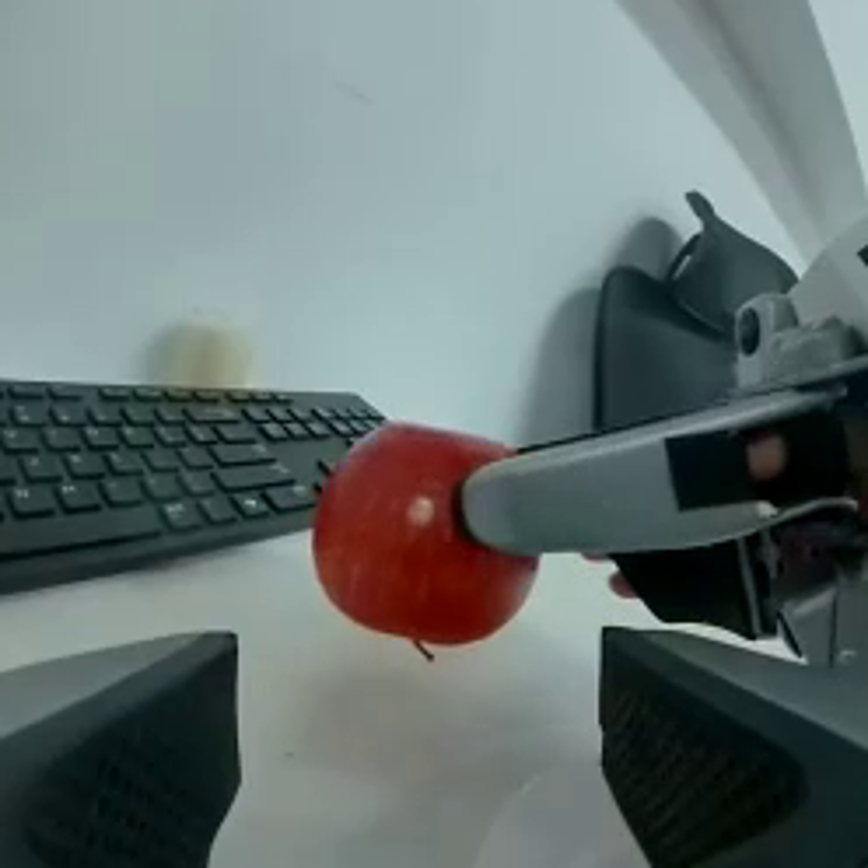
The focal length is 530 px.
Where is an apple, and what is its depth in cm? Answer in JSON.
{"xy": [421, 533], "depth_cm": 14.6}
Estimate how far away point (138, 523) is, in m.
0.197
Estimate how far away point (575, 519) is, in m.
0.134
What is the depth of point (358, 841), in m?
0.119
